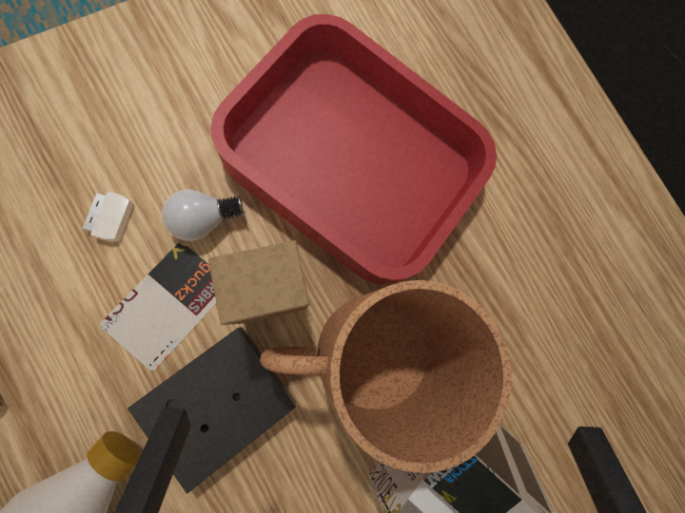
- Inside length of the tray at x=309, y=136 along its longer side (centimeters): 17.5
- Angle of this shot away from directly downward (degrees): 11
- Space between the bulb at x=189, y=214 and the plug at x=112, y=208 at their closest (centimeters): 3.1
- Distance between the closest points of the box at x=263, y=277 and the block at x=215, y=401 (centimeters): 0.4
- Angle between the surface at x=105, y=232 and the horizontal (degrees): 1
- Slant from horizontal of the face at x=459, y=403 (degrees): 90
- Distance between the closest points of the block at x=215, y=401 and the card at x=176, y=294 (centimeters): 1.3
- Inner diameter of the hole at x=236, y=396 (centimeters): 0.6
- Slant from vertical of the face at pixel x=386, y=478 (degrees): 0
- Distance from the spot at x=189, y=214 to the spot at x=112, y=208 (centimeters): 6.9
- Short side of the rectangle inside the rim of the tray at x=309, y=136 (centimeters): 13.3
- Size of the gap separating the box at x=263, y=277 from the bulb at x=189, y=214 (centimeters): 3.7
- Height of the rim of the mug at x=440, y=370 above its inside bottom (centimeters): 11.7
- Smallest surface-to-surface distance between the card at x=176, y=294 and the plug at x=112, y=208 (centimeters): 3.3
